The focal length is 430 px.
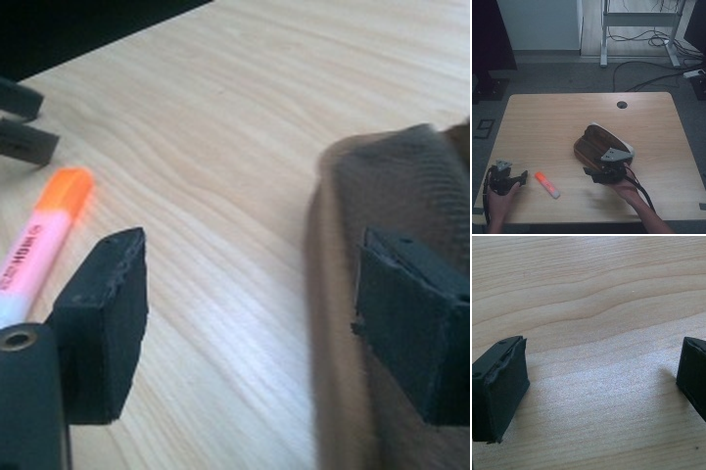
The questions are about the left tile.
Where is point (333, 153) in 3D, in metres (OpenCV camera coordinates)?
(0.047, -0.039, 0.204)

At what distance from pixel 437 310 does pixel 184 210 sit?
0.194 meters

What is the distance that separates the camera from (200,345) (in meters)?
0.191

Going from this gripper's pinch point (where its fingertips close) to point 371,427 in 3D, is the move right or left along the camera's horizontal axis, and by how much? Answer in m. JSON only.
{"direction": "right", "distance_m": 0.035}

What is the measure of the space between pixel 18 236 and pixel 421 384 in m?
0.224

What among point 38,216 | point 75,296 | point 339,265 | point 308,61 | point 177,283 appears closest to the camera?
point 75,296

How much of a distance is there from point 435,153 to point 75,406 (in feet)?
0.526

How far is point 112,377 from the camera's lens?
7.4 cm

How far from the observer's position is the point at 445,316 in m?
0.071

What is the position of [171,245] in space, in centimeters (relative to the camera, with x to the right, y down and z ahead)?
(-3.5, 0.6, 23.5)

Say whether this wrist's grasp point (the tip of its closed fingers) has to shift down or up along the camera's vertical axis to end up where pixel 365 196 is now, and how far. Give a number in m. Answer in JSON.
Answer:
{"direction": "up", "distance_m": 0.022}

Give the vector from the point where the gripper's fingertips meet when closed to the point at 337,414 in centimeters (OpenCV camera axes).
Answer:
(2.8, 4.9, 1.9)

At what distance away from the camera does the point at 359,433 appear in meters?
0.124

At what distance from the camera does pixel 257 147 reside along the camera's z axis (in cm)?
29.0

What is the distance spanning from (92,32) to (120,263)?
1.525 feet

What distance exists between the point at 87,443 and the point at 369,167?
0.162m

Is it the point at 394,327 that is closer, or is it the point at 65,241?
the point at 394,327

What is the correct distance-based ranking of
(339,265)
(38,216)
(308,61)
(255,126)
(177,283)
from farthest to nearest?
(308,61) → (255,126) → (38,216) → (177,283) → (339,265)

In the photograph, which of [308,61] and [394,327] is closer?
[394,327]

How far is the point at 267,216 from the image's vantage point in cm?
24.3

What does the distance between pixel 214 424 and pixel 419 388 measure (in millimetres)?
108

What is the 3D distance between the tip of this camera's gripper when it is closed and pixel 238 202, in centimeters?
14.4

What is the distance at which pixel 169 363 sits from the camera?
18.6 centimetres

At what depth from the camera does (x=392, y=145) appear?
7.32 inches

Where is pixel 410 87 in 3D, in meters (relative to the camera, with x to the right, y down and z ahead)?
(0.131, -0.111, 0.323)

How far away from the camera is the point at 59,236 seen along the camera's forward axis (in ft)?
0.783

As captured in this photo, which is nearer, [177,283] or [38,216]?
[177,283]
